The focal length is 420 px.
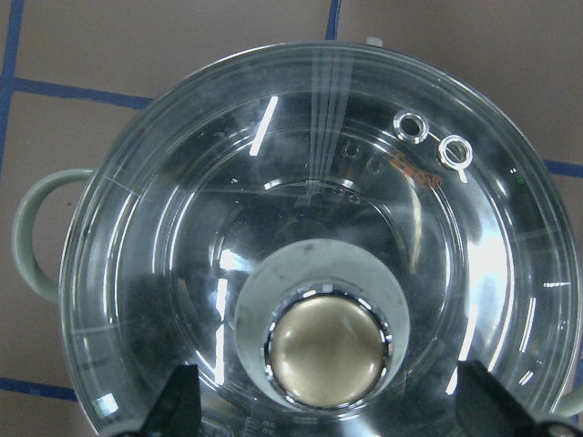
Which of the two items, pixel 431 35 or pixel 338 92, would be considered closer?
pixel 338 92

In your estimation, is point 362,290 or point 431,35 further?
point 431,35

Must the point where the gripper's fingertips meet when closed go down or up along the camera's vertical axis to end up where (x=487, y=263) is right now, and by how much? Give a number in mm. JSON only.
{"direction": "up", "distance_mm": 35}

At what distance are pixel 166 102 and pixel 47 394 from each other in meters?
0.287

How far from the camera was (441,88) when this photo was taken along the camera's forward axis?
191mm

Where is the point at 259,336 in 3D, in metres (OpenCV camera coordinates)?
(-0.012, 0.042, 0.152)

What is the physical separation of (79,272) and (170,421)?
0.364 ft

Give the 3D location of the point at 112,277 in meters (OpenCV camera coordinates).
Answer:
(-0.088, 0.029, 0.206)

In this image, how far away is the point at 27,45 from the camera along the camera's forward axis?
33.0 centimetres

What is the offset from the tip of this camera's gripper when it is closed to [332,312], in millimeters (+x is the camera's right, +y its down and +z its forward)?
(1, -27, -22)

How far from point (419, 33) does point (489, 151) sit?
0.563 ft

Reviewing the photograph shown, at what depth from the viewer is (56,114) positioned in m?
0.333

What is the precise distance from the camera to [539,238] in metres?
0.198

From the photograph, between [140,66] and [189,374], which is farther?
[140,66]

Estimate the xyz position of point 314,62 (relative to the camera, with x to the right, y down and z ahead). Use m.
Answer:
(0.010, -0.070, 0.190)

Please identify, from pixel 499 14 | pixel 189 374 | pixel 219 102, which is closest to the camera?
pixel 189 374

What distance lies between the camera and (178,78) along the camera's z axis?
32.9 centimetres

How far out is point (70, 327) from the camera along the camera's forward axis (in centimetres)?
19.8

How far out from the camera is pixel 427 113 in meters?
0.199

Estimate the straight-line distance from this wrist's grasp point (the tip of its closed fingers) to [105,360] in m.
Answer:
0.113

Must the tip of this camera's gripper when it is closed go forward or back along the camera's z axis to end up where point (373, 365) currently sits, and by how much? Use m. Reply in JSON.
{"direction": "back", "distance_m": 0.021}

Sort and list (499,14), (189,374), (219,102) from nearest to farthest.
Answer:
(189,374), (219,102), (499,14)

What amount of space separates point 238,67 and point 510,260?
0.159 metres

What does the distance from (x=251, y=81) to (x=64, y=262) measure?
0.393ft

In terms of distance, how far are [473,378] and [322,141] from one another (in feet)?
0.432

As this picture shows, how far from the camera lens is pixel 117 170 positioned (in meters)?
0.193

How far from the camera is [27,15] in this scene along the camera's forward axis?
1.080 feet
